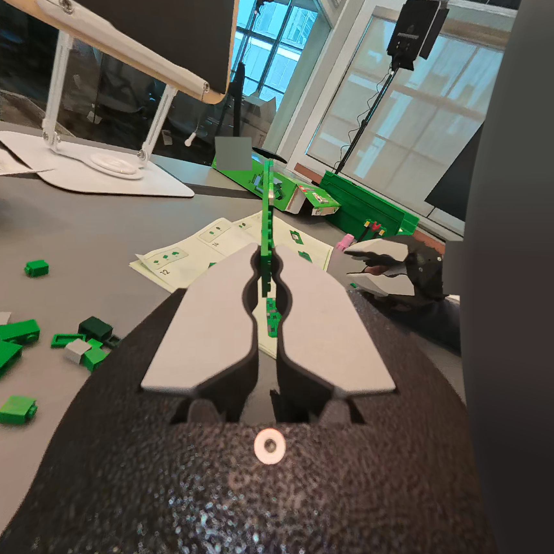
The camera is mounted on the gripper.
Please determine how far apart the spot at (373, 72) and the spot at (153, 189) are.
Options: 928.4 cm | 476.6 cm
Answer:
476.6 cm
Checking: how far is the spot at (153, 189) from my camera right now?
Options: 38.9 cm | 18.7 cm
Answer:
38.9 cm
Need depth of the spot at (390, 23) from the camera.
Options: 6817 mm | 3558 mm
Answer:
3558 mm
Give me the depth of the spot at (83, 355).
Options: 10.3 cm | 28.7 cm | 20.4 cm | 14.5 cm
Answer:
14.5 cm
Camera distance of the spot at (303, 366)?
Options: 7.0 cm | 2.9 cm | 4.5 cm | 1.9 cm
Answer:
7.0 cm
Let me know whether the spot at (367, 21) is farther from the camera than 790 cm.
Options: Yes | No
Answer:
No
